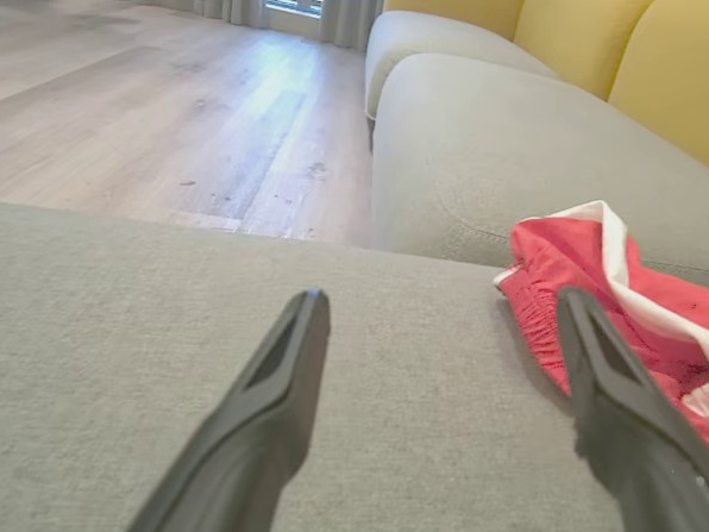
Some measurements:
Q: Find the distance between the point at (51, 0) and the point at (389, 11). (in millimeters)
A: 1761 mm
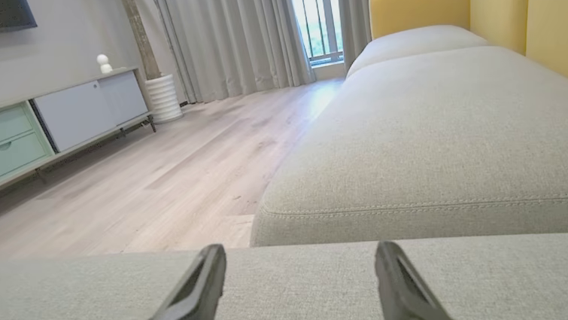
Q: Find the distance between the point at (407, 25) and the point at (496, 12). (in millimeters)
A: 958 mm
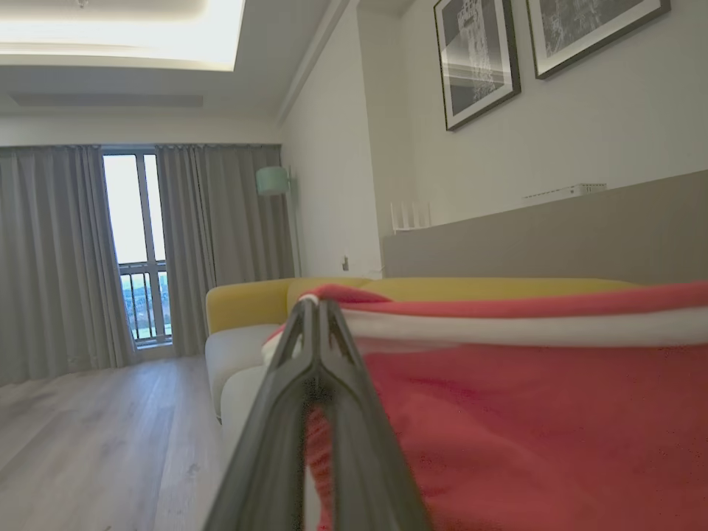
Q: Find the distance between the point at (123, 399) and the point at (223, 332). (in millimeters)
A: 769 mm
